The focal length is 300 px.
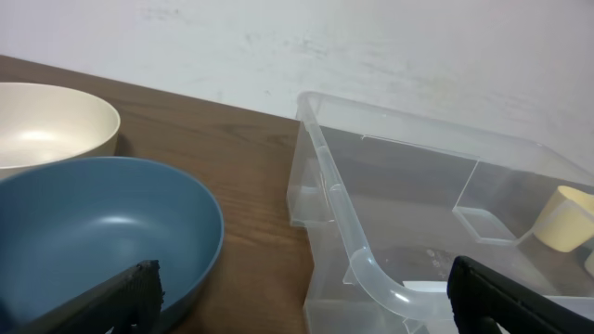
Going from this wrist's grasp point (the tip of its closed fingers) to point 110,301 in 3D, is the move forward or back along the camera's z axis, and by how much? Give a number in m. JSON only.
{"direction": "back", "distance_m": 0.024}

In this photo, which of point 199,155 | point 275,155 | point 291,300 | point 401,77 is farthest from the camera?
point 401,77

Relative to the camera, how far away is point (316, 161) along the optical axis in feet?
0.748

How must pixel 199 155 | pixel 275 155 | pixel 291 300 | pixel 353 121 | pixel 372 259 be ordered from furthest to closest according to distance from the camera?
1. pixel 275 155
2. pixel 199 155
3. pixel 353 121
4. pixel 291 300
5. pixel 372 259

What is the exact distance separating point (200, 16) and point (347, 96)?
0.290m

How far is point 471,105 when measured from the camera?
59.7 cm

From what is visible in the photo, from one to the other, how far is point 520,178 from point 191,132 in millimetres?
487

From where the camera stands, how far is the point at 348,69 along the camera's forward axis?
549mm

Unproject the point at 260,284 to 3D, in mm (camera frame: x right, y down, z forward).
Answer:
(-35, 106, 274)

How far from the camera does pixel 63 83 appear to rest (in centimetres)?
47.8

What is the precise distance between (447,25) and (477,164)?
0.863 ft

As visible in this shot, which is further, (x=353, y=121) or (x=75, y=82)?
(x=75, y=82)

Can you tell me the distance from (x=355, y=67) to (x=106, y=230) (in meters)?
0.460

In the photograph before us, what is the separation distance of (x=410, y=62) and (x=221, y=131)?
0.360 metres

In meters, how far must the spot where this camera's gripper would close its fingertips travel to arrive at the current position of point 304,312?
0.186

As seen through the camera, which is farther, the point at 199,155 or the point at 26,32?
the point at 26,32

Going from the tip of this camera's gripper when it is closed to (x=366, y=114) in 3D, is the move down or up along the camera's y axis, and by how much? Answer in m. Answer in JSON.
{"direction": "up", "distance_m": 0.099}

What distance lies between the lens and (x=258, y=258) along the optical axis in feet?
0.973

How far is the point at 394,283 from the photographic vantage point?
0.146m

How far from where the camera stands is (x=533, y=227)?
408mm

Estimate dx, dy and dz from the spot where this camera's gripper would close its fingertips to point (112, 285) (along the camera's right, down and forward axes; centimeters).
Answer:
(-4.5, -0.5, -2.1)

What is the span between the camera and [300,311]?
0.860 feet

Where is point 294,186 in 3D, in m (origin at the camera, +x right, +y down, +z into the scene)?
(-0.005, 0.021, 0.358)

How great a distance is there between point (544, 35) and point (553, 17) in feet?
0.097

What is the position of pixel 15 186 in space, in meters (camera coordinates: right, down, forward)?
(-0.211, 0.014, 0.222)

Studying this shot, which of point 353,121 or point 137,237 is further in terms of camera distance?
point 353,121

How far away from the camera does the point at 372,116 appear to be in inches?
14.58
